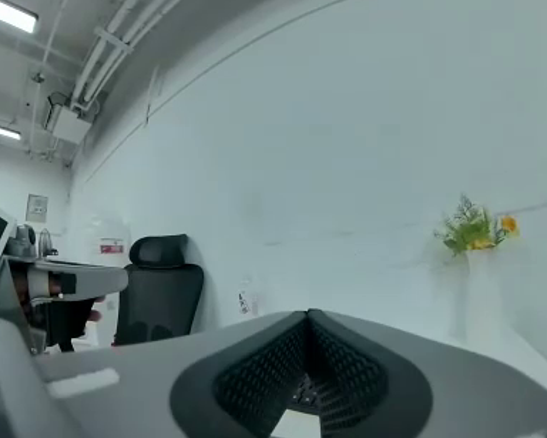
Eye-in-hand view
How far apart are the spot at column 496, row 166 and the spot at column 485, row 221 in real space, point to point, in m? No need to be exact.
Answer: approx. 0.20 metres
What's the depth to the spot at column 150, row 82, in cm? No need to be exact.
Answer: approx. 176 centimetres
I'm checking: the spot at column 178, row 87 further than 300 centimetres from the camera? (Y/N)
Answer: N
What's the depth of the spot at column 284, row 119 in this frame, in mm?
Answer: approx. 790 millimetres
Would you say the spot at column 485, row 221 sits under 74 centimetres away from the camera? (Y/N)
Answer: Y
